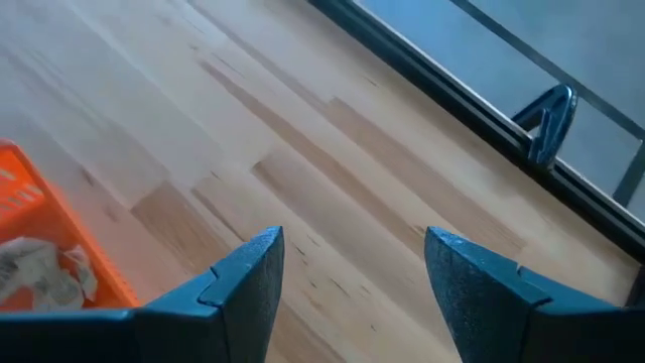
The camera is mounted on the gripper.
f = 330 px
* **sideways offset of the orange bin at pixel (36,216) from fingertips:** left: 9.2 inches
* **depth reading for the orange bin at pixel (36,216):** 9.8 inches
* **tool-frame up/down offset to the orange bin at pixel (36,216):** down: 2.2 inches
